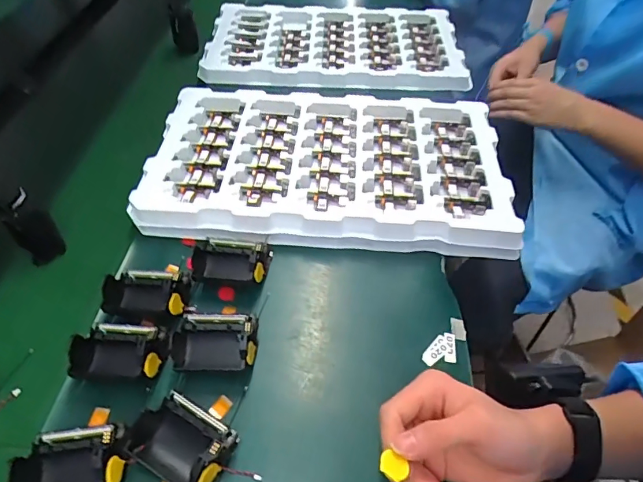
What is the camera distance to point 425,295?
1.553ft

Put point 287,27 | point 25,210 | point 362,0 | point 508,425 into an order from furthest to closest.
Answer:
point 362,0
point 287,27
point 25,210
point 508,425

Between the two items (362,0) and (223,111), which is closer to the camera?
(223,111)

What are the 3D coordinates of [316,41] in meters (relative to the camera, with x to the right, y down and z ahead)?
(-0.009, -0.346, 0.778)

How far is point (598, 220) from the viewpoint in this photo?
751 millimetres

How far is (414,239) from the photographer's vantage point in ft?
1.60

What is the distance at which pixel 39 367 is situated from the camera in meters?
0.42

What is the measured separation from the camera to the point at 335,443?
37.5 cm

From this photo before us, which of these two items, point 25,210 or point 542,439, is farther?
point 25,210

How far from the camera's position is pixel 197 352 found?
16.20 inches

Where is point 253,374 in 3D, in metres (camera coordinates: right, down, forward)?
(-0.061, 0.120, 0.407)

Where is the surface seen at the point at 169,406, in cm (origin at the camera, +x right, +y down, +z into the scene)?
(-12.4, 13.5, 37.0)

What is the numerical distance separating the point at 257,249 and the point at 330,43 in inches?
19.67

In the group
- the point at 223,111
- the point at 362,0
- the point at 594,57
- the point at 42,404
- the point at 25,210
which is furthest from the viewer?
the point at 362,0

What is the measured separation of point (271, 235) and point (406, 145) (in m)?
0.21

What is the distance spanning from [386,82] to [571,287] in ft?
1.51

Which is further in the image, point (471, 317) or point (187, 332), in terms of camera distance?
point (471, 317)

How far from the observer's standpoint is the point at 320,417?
0.39 meters

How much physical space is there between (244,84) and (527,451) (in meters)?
0.62

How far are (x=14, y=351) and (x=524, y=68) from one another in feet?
2.63

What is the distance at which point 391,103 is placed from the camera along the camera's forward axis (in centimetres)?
60.0

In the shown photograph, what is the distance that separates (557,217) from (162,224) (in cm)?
63.3

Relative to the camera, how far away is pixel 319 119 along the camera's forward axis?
0.61 m
